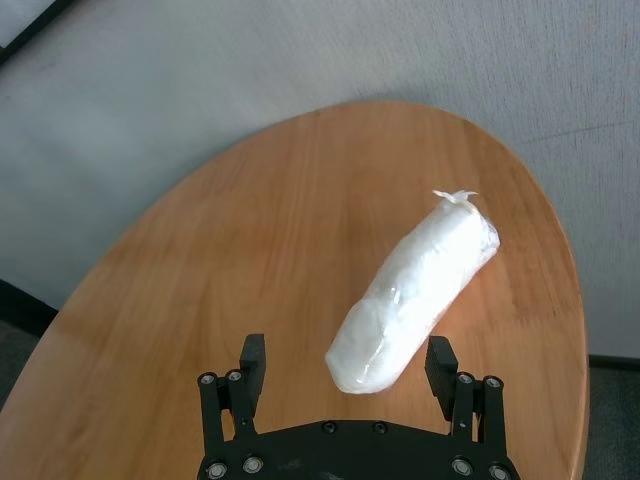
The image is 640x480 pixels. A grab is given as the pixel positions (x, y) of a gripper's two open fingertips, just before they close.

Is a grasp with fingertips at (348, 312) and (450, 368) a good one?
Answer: Yes

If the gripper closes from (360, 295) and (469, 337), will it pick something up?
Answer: Yes

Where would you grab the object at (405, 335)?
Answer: [[365, 283], [480, 323]]

